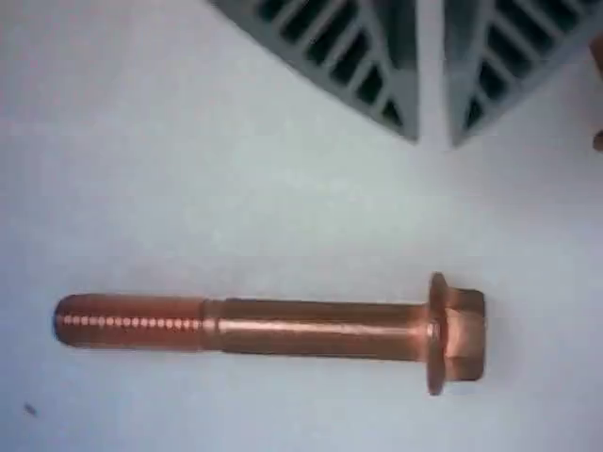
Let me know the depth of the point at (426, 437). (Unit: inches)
6.7
